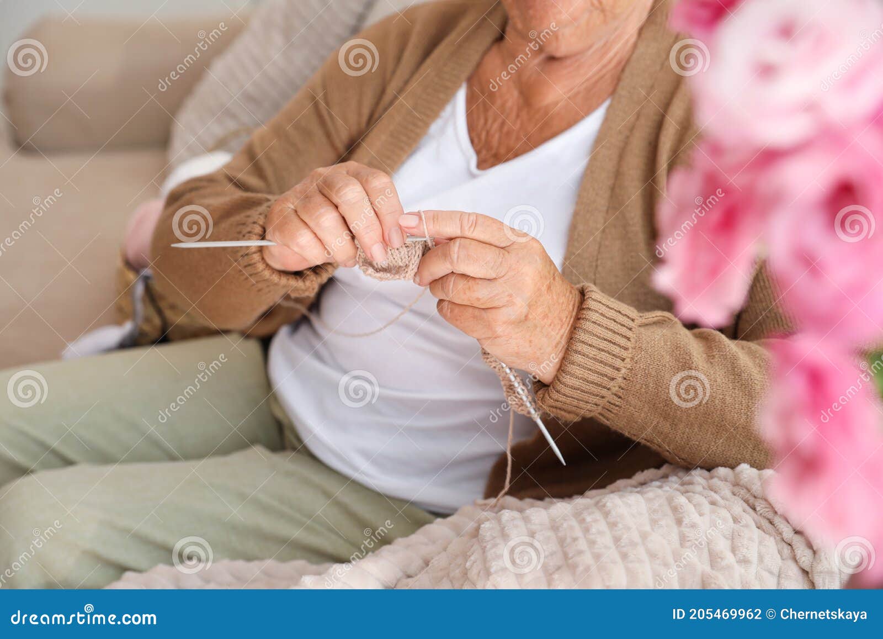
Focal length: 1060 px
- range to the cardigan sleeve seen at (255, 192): 956 millimeters.
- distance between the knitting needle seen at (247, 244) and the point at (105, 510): 276 millimeters.
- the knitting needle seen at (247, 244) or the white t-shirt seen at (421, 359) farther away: The white t-shirt.
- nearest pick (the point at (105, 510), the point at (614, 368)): The point at (614, 368).
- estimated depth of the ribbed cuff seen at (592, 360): 723 millimeters.
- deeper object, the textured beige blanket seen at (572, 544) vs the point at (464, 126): The point at (464, 126).
